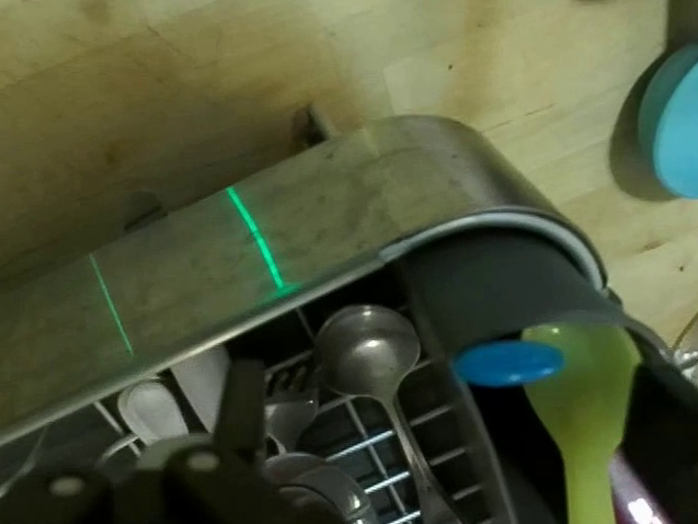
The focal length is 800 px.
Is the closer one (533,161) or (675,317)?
(533,161)

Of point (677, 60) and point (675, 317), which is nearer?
point (677, 60)

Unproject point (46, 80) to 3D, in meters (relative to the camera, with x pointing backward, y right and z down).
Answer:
(-0.279, -0.106, -0.063)

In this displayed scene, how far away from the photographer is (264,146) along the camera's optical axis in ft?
1.04

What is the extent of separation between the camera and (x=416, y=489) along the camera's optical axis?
1.226 ft

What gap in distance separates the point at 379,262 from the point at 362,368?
0.333 feet

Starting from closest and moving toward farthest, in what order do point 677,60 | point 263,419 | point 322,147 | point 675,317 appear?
point 263,419 → point 322,147 → point 677,60 → point 675,317

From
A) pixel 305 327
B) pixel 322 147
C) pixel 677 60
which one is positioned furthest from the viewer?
pixel 677 60

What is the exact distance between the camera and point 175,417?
0.31 meters

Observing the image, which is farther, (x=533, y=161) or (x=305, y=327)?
(x=533, y=161)

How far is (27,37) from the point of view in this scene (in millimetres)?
270

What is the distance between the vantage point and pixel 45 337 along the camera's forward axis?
8.97 inches

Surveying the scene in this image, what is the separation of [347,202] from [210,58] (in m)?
0.10

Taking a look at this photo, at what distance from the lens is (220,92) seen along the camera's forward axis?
0.30 m

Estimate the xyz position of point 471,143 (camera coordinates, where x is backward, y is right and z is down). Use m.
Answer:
(-0.254, 0.037, -0.036)

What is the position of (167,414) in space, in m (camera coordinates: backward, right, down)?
(-0.303, -0.070, 0.059)

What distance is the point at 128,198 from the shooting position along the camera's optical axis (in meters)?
0.31

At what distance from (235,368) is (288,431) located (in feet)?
0.61

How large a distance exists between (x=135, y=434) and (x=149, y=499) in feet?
0.67

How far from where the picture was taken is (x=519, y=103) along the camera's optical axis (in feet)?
1.12

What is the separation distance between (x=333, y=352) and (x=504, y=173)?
95 mm

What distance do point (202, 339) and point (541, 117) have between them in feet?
0.66

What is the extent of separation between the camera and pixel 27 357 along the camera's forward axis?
0.734 feet
